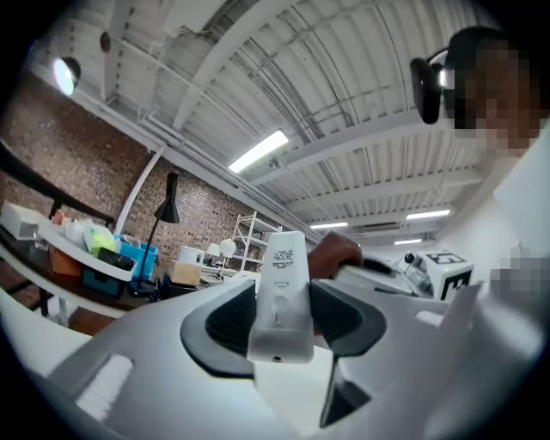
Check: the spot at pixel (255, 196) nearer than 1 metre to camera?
no

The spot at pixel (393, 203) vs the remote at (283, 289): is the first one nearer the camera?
no

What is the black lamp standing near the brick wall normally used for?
It is normally used to provide light for a work area.

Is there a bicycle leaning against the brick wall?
No, there is not.

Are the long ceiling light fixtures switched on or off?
Switched on

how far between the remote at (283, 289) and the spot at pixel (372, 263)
0.15 metres

